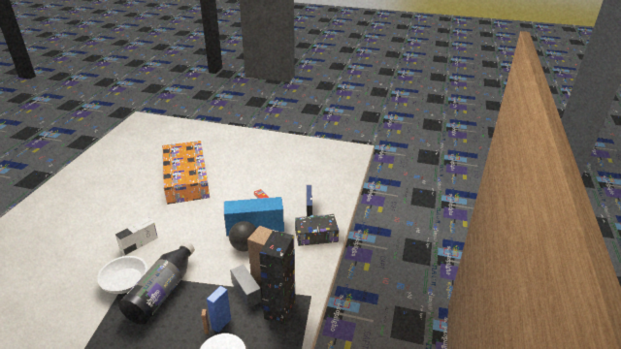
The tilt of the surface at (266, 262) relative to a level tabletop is 90 degrees.
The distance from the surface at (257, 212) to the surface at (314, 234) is 13.4 cm.
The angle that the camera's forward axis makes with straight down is 55 degrees.
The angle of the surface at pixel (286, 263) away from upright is 0 degrees.
